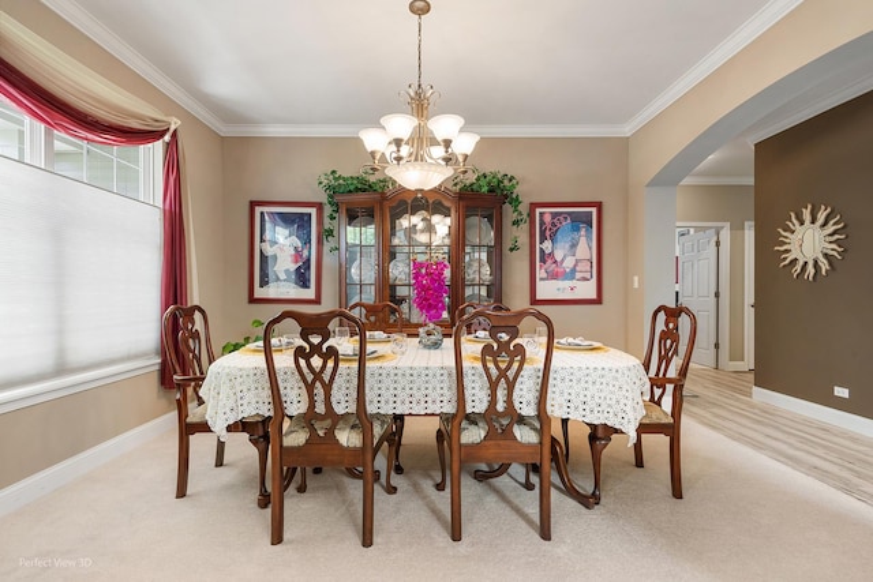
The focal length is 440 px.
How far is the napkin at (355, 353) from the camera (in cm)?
217.6
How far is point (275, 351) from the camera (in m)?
2.289
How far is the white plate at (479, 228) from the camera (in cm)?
406.6
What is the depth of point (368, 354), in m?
2.122
